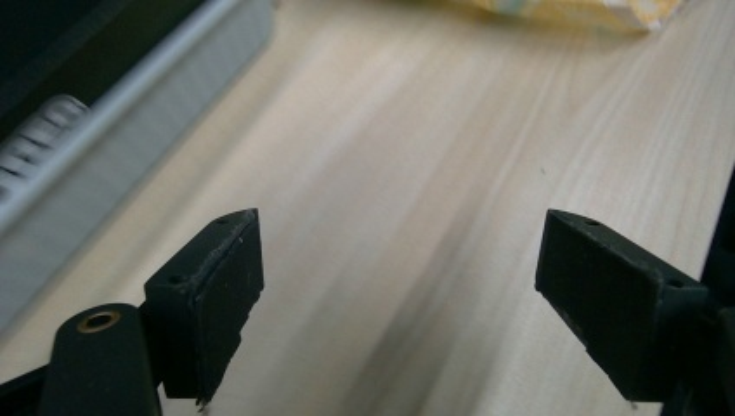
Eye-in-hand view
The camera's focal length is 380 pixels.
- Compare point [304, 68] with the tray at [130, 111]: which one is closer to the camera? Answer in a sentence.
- The tray at [130, 111] sits closer.
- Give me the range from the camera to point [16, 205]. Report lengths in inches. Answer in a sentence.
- The camera is 4.2 inches from point [16, 205].
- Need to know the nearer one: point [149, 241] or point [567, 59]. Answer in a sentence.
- Point [149, 241] sits closer.
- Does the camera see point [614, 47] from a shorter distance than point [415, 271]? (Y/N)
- N
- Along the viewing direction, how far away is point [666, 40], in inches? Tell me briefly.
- Somewhere near 7.1 inches.
